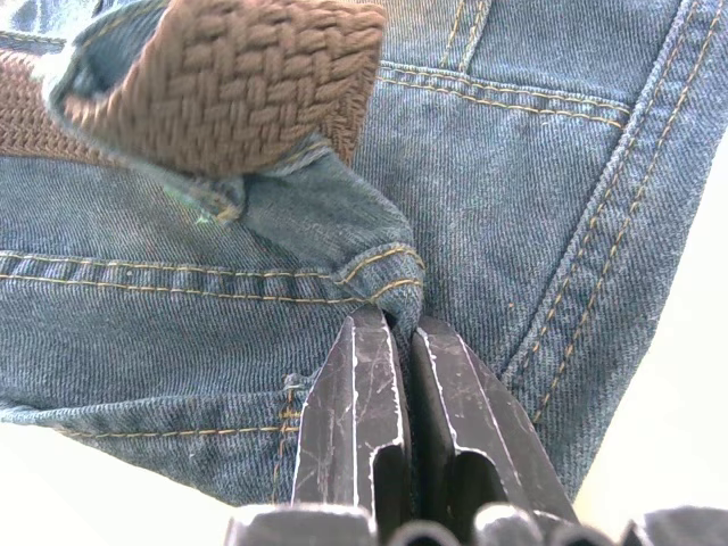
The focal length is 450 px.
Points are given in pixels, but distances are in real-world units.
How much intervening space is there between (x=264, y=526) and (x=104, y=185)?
0.400ft

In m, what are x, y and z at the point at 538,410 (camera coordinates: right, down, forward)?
(0.035, 0.029, 0.092)

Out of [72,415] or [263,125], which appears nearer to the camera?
[263,125]

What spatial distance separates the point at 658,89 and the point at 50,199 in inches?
6.84

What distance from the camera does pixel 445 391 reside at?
2.61 inches

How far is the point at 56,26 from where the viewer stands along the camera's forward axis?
0.557ft

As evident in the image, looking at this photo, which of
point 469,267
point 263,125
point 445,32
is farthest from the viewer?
point 445,32

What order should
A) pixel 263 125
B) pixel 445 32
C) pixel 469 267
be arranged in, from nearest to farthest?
1. pixel 263 125
2. pixel 469 267
3. pixel 445 32

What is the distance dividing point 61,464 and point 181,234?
6.7 centimetres

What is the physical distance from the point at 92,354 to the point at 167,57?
0.081m

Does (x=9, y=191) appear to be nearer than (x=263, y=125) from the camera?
No

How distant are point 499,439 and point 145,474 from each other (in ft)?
0.287

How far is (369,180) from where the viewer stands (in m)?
0.123

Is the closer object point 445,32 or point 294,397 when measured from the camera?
point 294,397

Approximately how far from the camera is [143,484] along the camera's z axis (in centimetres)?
10.6

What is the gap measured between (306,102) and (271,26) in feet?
0.048

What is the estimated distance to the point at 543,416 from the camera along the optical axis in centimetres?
9.2

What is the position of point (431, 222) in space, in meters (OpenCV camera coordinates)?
(0.016, -0.012, 0.114)

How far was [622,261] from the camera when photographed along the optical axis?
98 millimetres

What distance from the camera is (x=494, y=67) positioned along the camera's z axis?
0.127 meters

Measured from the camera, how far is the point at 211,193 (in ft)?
0.328

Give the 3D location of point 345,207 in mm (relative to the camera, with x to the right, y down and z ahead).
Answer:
(-5, -15, 102)

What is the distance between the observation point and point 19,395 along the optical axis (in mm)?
112
